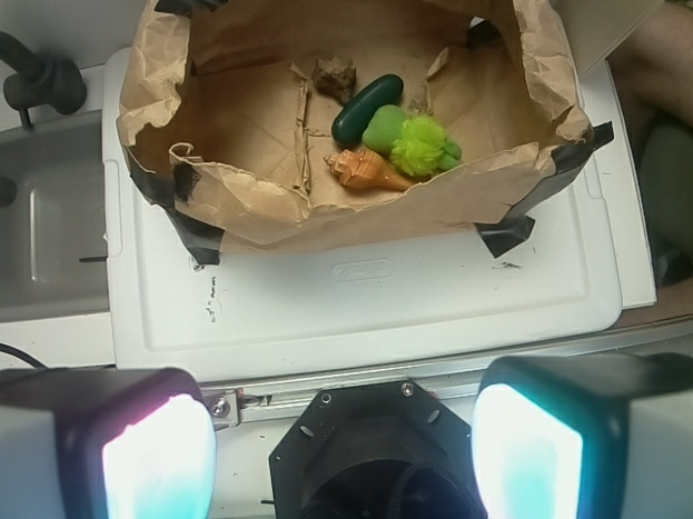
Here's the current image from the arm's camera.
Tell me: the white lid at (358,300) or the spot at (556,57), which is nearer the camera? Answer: spot at (556,57)
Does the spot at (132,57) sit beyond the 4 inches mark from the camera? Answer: yes
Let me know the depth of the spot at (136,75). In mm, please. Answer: 192
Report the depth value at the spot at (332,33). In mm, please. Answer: 300
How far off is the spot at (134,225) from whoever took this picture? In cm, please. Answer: 29.2
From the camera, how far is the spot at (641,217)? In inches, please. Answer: 12.0
